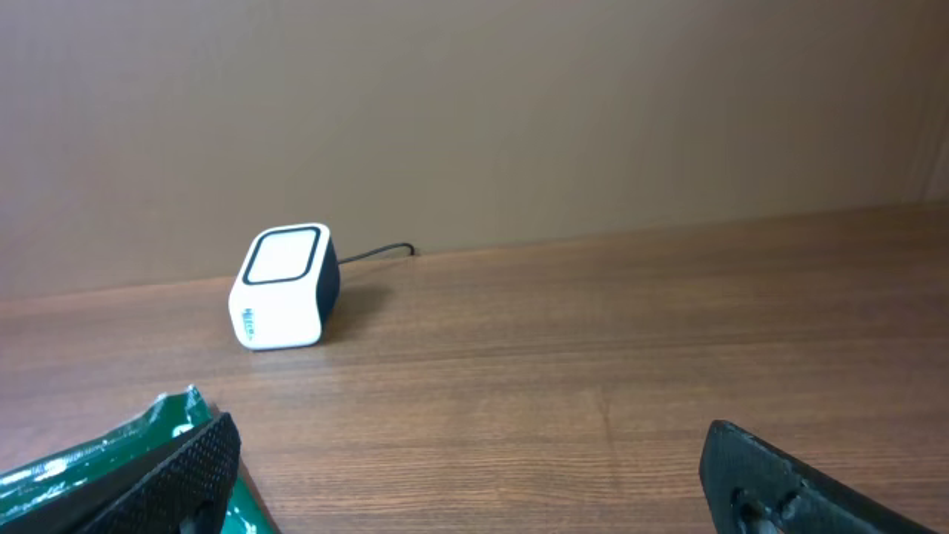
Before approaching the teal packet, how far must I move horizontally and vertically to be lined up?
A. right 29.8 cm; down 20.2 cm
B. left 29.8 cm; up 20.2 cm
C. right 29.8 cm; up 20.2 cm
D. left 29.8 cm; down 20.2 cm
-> D
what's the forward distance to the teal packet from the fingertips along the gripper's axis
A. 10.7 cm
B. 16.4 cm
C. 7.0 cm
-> B
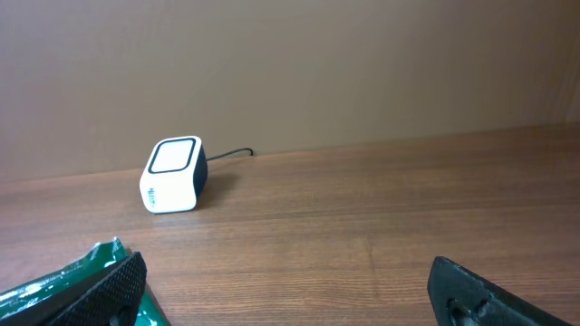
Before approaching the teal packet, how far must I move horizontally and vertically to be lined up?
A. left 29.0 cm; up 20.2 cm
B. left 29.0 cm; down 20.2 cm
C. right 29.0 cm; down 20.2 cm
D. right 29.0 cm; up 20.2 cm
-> B
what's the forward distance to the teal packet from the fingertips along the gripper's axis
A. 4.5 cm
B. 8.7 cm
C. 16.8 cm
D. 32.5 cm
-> C
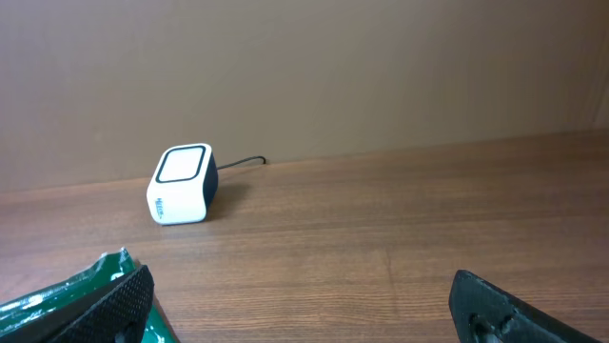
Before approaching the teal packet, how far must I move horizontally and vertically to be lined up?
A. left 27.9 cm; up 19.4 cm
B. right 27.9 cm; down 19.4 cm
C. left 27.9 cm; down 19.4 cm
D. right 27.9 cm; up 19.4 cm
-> C
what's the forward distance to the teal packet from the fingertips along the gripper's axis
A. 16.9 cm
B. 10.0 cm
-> A
